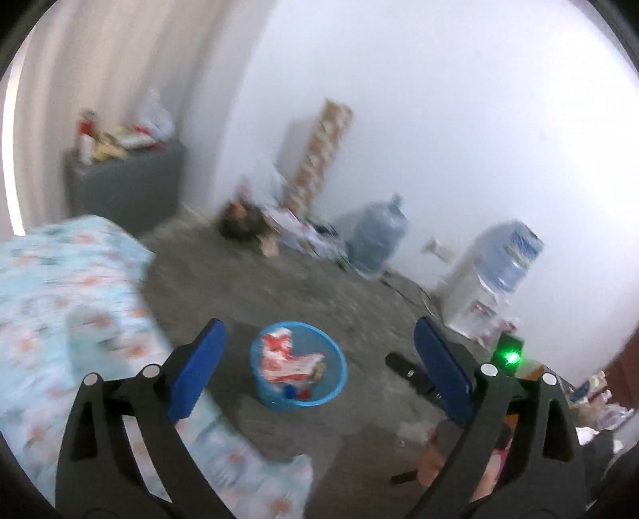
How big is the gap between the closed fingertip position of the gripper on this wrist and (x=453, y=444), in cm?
21.5

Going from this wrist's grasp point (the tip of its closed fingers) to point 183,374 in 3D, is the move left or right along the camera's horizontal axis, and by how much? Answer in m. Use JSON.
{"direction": "left", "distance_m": 0.048}

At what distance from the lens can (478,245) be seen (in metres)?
1.280

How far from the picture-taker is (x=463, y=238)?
4.283ft

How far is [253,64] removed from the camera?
2.734 feet

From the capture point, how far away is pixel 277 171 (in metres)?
1.417

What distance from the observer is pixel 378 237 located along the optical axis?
4.243 ft

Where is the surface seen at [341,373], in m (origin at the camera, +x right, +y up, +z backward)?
(0.054, -0.318, -0.602)

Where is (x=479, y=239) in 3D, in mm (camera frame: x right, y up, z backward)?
(958, 90, -1266)

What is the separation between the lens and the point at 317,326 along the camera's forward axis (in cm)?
98.1

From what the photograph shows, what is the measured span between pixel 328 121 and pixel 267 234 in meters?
0.675

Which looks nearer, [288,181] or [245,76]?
[245,76]

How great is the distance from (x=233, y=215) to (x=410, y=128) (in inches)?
41.76

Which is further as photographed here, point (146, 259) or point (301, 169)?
point (301, 169)

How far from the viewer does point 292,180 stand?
149.7cm

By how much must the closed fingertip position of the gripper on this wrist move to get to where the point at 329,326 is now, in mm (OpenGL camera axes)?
(36, -269, -875)

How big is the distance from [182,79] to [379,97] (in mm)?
1099

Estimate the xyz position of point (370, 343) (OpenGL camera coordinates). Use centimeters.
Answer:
(21.3, -38.8, -100.4)

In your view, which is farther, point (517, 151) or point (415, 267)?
point (415, 267)

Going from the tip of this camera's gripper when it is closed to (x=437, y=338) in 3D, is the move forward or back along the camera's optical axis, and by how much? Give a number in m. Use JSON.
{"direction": "back", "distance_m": 0.043}

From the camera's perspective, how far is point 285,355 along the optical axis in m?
0.634

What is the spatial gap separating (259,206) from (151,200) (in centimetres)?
60.8

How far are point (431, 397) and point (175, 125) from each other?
155.4 cm

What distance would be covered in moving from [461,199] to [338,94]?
94.4cm

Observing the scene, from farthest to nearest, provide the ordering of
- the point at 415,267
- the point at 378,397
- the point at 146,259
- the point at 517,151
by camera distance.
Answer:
the point at 415,267, the point at 517,151, the point at 378,397, the point at 146,259

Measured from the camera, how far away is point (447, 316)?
1.344m

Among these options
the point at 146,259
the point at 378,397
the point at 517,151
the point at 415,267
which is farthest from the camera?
the point at 415,267
